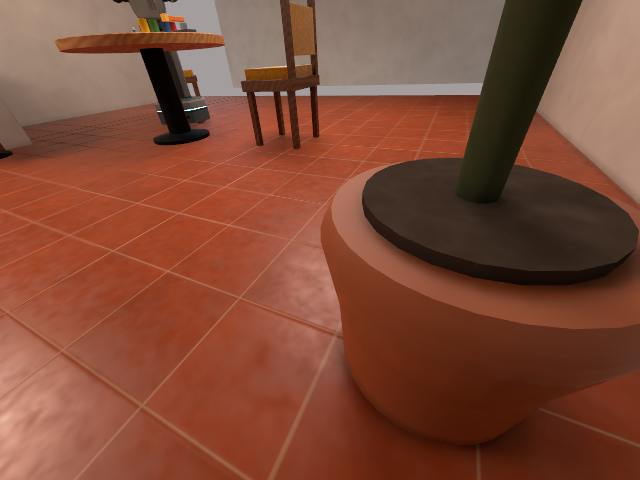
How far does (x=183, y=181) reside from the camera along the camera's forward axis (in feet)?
5.150

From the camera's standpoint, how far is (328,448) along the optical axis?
0.461 m

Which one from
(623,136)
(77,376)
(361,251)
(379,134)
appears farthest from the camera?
(379,134)

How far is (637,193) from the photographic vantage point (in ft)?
3.596

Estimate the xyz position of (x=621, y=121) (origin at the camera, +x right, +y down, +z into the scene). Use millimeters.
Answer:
(1562, -614, 1303)

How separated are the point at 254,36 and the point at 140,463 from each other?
26.658ft

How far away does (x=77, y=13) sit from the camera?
12.835 feet

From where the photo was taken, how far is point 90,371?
0.604 m

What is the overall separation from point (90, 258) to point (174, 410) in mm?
787

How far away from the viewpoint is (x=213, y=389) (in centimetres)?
55.5

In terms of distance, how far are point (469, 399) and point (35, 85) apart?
6.019m

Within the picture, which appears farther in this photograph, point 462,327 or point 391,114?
point 391,114

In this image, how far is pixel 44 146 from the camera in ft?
8.361

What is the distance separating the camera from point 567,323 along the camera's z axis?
22.1 centimetres

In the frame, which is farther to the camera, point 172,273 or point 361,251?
point 172,273

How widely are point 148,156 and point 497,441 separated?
101.51 inches

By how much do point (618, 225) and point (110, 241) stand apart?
1.454 metres

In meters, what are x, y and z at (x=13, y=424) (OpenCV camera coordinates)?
(-0.635, 0.382, 0.521)

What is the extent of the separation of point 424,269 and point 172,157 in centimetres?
225.5

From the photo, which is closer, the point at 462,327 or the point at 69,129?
the point at 462,327

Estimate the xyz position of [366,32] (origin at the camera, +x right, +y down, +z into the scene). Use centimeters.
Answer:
(98.3, -438.5, 531.2)

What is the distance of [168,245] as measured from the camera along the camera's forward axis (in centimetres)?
101.4

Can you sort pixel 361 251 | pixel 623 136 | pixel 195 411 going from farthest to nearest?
1. pixel 623 136
2. pixel 195 411
3. pixel 361 251
